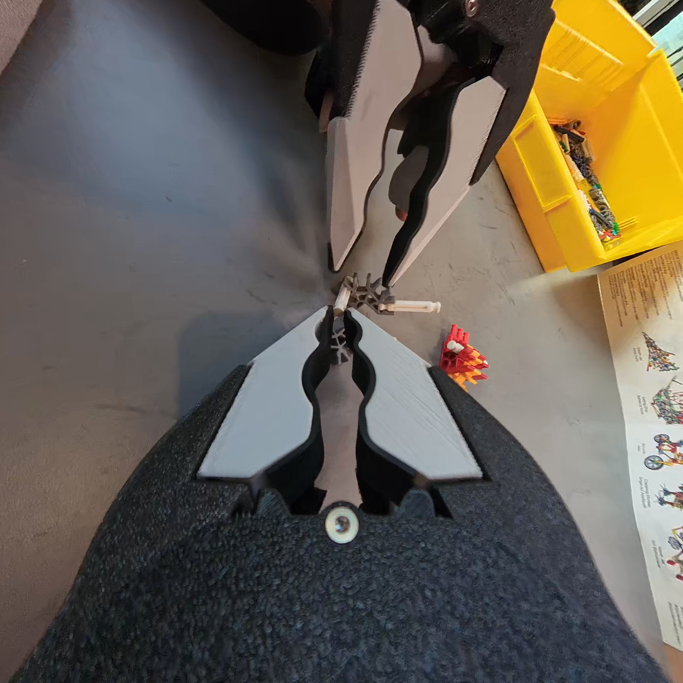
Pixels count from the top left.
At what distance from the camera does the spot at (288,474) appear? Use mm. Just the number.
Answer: 68
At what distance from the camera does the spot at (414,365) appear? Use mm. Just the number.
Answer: 97
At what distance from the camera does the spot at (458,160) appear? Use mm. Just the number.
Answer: 138
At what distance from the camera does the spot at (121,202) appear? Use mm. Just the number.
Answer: 124
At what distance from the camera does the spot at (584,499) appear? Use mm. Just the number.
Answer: 244
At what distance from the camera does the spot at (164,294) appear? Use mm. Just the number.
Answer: 125
